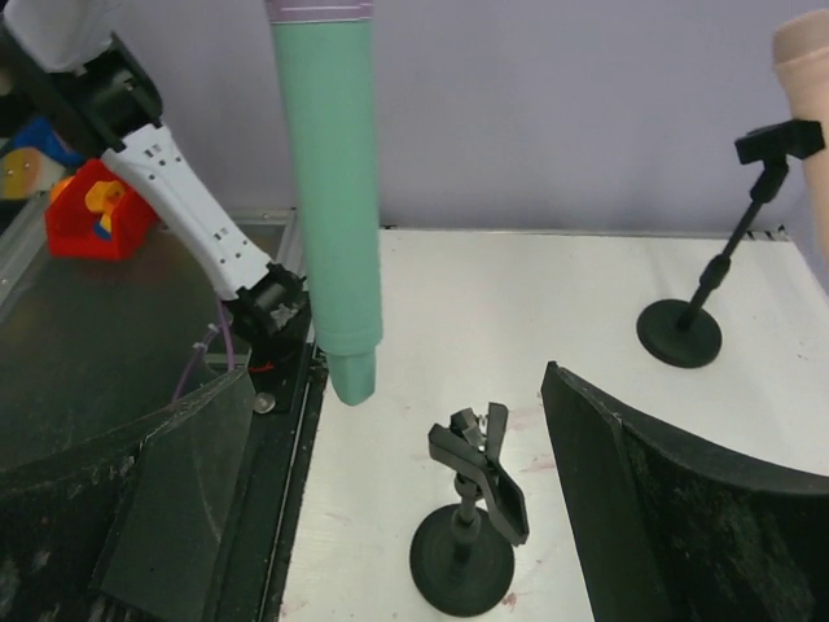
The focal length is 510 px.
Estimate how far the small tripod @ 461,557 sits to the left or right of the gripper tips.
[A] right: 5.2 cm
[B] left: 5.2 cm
A
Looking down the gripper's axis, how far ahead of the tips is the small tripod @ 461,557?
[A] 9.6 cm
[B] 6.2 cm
B
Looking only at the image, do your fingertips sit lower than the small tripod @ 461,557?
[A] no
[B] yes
A
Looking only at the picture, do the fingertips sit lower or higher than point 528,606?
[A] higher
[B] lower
A
